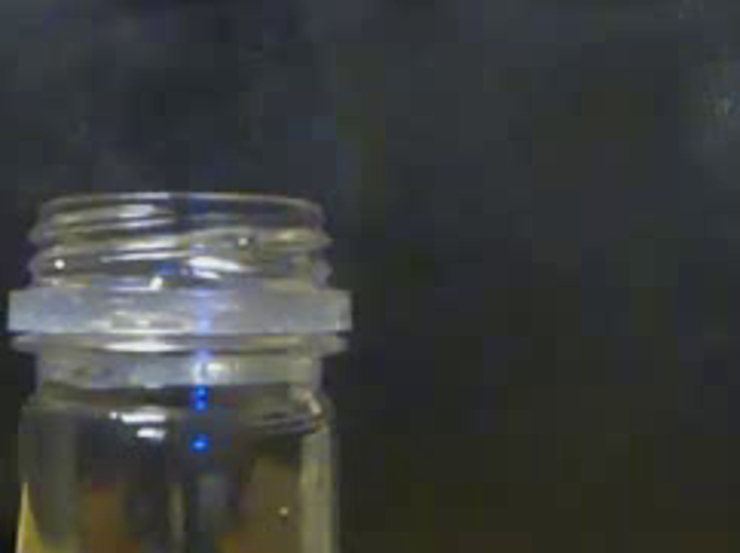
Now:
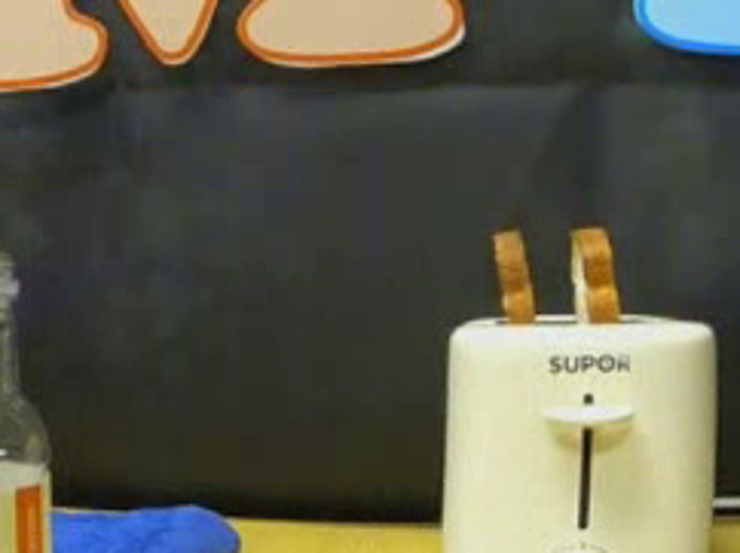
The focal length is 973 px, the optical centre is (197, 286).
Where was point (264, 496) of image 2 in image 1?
out of view
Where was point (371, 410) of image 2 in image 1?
[652, 467]
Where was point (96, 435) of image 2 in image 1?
hidden
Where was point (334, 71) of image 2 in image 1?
out of view
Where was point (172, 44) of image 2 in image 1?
out of view
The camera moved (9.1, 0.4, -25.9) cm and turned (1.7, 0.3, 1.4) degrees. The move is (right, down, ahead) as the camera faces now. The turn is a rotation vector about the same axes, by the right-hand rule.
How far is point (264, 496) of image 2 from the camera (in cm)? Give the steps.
In image 1: out of view, so can't triangulate
Depth by eye: about 70.7 cm
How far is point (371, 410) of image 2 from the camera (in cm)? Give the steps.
In image 1: (652, 467)
Lens distortion: too large to triangulate
Depth by eye: about 67.3 cm
